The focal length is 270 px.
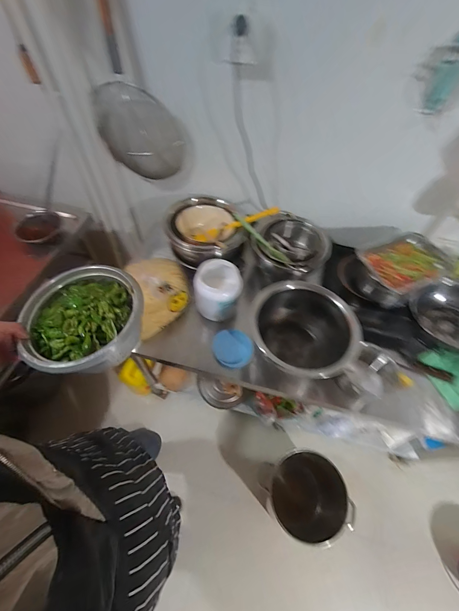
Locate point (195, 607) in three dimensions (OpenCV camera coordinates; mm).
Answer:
(-143, 1286, 1134)

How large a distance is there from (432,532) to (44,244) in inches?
83.52

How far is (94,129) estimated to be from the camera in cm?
83.6

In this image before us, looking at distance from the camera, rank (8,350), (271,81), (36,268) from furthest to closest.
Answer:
(36,268), (271,81), (8,350)

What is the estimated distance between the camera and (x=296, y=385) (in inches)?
32.43

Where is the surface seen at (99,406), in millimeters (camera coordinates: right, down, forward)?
(-700, 548, 1440)

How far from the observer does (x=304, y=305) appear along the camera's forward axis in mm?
844

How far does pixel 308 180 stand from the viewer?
1028 mm

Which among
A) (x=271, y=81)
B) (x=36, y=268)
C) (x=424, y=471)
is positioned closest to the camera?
(x=271, y=81)

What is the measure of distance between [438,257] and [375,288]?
0.223 metres

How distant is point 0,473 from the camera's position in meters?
0.245

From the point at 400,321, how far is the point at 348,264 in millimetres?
264

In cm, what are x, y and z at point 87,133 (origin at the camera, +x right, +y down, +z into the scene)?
(-45.8, -55.4, 86.0)

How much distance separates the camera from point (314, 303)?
0.809 meters

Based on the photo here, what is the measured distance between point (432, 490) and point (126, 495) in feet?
5.190

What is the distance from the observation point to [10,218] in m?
1.139

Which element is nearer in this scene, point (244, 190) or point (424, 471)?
point (244, 190)

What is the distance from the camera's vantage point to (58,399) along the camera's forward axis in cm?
139.6

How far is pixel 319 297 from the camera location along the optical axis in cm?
78.8

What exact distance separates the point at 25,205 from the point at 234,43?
1009 millimetres

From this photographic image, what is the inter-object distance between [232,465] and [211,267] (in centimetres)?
103.7

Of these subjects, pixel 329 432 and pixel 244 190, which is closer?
pixel 244 190
